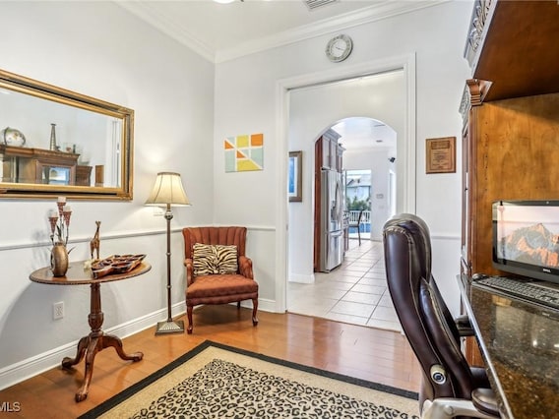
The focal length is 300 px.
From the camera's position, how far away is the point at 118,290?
8.76 ft

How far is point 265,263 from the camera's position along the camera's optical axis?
351 centimetres

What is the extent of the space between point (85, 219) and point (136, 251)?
22.7 inches

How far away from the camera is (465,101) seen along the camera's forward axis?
211 cm

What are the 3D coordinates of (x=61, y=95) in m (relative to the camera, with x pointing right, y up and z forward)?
(-1.62, 0.84, 2.19)

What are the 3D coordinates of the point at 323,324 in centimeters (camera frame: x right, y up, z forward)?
(44, -116, 309)

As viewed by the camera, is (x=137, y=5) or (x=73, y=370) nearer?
(x=73, y=370)

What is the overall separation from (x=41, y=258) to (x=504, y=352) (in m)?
2.62

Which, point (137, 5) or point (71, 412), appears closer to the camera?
point (71, 412)

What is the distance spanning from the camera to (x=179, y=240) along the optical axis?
10.8ft

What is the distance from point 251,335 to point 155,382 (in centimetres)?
95

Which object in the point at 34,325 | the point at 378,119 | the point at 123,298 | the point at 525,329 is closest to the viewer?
the point at 525,329

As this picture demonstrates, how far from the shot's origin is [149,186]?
9.67ft

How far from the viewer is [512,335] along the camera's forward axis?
980 mm

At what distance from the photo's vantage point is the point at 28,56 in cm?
201

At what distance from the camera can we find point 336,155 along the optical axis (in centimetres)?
615

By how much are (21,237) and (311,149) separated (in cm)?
377

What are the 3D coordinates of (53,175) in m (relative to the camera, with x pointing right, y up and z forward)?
(-1.65, 0.25, 2.15)

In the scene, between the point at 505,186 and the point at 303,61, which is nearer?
the point at 505,186

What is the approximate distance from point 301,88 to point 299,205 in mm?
1962

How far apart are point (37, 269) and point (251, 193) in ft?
6.99

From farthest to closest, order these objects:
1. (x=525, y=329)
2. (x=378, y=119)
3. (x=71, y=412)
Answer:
(x=378, y=119), (x=71, y=412), (x=525, y=329)

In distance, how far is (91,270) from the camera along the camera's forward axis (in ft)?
6.38
